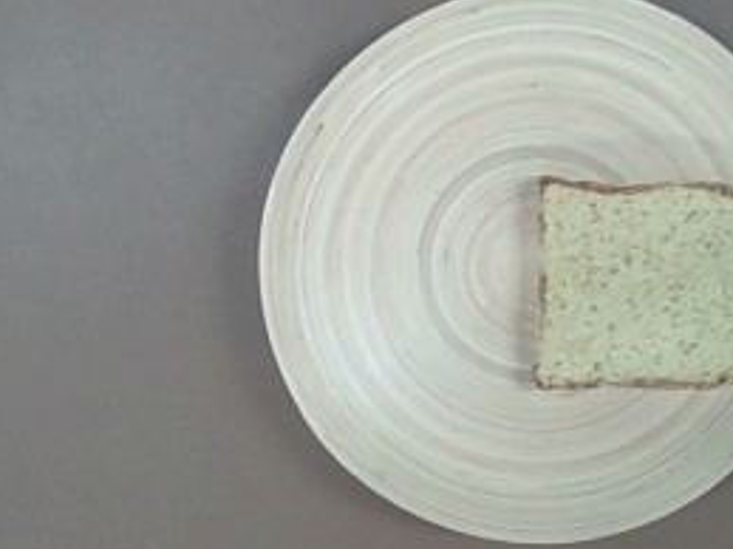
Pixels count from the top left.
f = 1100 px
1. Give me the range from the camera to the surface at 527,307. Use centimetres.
61.9 centimetres
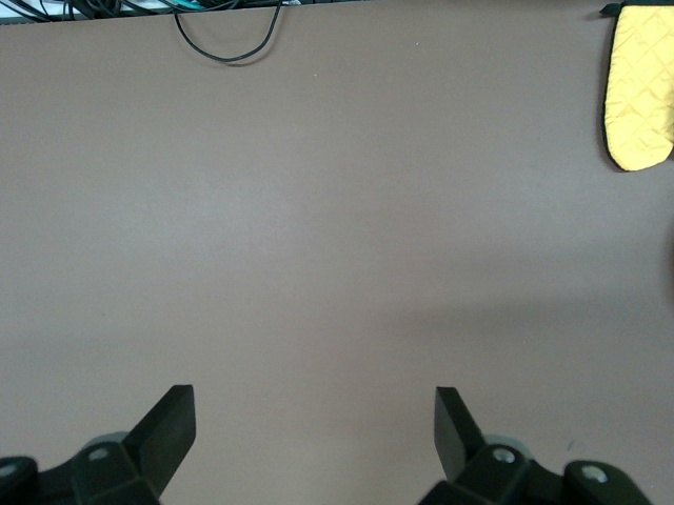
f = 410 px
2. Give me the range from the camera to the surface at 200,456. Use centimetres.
63.9 centimetres
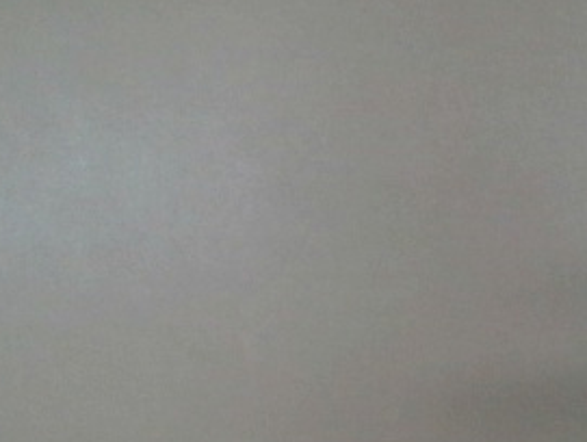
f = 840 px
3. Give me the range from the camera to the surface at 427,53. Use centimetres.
60.8 centimetres
